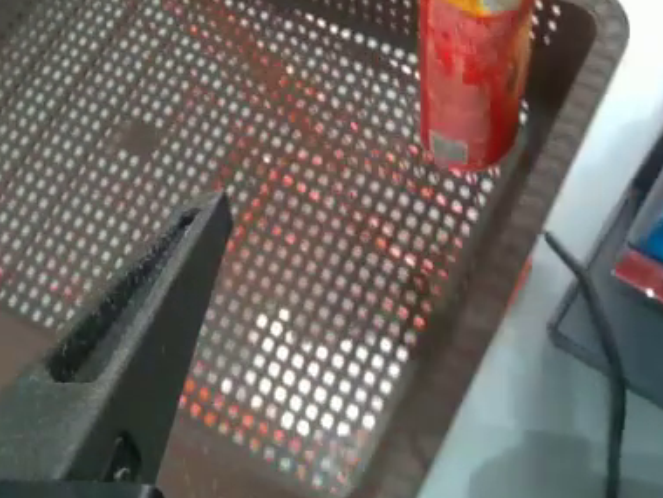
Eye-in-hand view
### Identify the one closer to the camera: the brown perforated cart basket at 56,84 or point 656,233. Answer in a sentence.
The brown perforated cart basket at 56,84 is closest.

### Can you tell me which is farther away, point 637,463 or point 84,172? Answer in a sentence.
The more distant is point 637,463.

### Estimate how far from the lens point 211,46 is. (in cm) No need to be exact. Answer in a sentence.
That's 45 cm.

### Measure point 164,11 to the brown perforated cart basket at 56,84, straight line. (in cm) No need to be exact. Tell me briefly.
Just about 10 cm.

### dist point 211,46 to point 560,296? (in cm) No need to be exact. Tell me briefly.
roughly 82 cm

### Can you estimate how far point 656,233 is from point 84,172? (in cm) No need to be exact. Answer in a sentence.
I'd say 53 cm.

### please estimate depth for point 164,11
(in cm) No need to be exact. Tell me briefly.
About 47 cm from the camera.

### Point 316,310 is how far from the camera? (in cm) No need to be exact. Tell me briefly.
Roughly 37 cm from the viewpoint.

